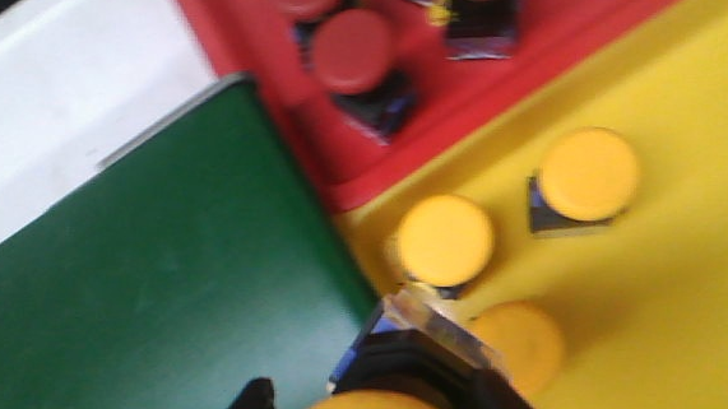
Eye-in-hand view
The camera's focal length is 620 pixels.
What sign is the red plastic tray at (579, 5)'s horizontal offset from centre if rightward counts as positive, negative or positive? Positive
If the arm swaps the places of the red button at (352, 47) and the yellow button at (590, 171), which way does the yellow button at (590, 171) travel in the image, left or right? Left
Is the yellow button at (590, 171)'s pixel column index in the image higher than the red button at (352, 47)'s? Yes
